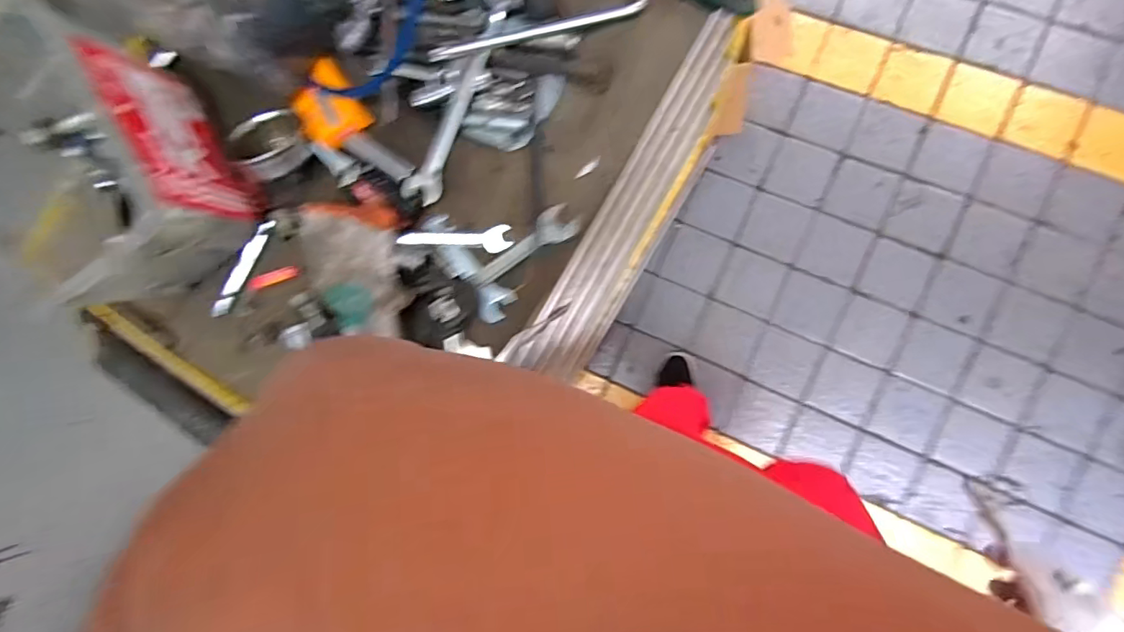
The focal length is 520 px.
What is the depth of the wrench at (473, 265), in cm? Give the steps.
Edge pixels: (427, 217), (505, 317)
Real size across the line of sight ≈ 10.7 cm
Apparent size = √((505 - 427)² + (317 - 217)²) = 127 px
Depth = focal length · real size / apparent size = 520 · 10.7 / 127 = 43.8 cm
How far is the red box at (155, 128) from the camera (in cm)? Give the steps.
Edge pixels: (69, 41), (262, 216)
Real size across the line of sight ≈ 20.8 cm
Apparent size = √((262 - 69)² + (216 - 41)²) = 261 px
Depth = focal length · real size / apparent size = 520 · 20.8 / 261 = 41.4 cm
